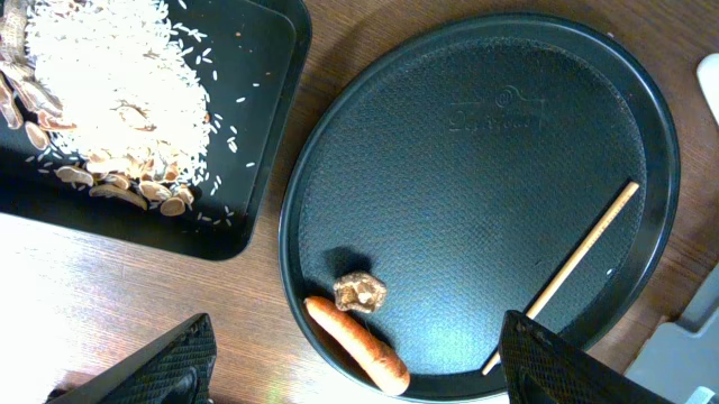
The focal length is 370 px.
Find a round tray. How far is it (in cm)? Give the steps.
Position in the image: (478, 147)
Edges: (289, 302), (666, 106)
Span in the image = √((666 − 289)² + (302 − 106)²) = 425 px
Physical span ≈ 36.0 cm
Depth = focal length × physical span ÷ span in the image = 370 × 36.0 ÷ 425 = 31.3 cm
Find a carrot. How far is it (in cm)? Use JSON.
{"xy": [375, 357], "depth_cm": 32.7}
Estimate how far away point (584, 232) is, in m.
0.35
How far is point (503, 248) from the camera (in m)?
0.34
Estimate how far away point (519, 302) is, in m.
0.37
